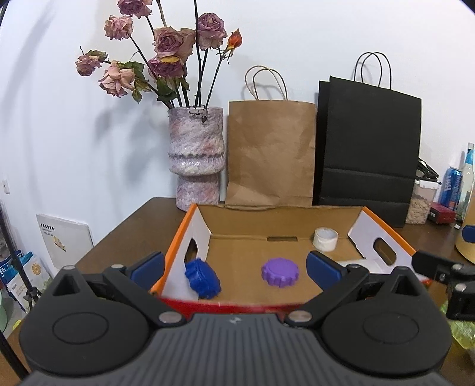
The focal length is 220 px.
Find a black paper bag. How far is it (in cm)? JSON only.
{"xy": [368, 128], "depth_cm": 40.0}
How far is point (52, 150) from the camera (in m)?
0.641
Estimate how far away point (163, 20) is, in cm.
33.5
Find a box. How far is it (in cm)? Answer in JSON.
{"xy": [236, 240], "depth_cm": 40.2}
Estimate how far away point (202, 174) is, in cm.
47.0
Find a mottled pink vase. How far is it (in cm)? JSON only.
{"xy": [196, 144], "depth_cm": 44.6}
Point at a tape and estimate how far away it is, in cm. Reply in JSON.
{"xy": [325, 237], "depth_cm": 36.6}
